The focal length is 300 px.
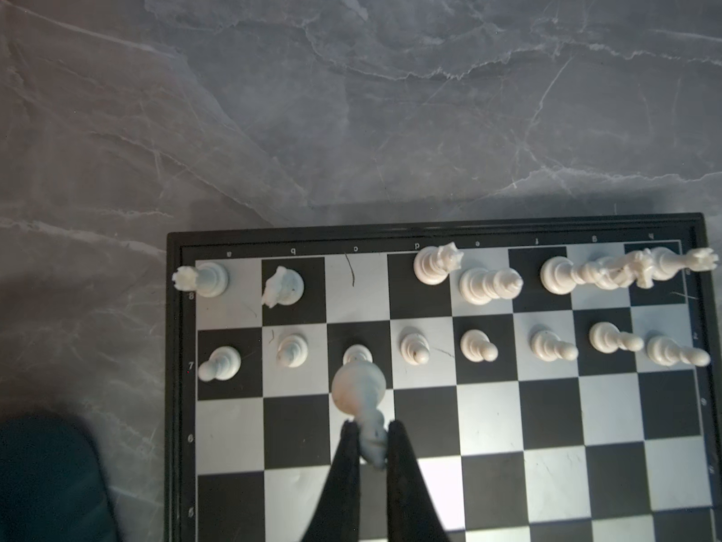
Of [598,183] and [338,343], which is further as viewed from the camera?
[598,183]

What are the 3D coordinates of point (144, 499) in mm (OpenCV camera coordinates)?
(-127, 126, 186)

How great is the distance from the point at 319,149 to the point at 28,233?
0.19 meters

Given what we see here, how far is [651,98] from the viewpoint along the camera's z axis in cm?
20.2

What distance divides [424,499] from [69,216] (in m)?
0.25

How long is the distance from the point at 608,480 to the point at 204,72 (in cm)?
33.7

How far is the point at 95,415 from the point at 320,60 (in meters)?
0.25

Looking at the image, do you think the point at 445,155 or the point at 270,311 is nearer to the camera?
the point at 270,311

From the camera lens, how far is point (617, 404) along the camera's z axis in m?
0.17

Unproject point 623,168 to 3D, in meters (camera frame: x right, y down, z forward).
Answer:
(0.180, -0.066, 0.199)

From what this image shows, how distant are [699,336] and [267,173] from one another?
27.9 cm

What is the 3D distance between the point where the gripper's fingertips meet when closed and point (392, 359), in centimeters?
7.6

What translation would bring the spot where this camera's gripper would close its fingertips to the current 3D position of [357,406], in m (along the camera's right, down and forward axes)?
(-0.004, -0.008, 0.006)

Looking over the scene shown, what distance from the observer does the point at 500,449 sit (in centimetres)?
16.7

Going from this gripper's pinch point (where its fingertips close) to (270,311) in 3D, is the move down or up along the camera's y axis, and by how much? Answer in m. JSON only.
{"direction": "up", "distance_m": 0.028}

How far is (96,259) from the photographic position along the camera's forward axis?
0.20m

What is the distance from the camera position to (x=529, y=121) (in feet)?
0.66

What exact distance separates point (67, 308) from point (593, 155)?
351 millimetres

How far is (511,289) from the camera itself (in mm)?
129

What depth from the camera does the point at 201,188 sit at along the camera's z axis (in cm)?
19.8

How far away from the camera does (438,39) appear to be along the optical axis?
8.04 inches

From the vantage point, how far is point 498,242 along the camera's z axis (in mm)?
175

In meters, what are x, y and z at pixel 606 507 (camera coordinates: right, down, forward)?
(0.137, 0.123, 0.165)

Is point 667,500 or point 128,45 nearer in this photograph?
point 667,500

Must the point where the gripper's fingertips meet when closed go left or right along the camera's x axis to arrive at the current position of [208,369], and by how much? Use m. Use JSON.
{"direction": "left", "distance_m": 0.075}
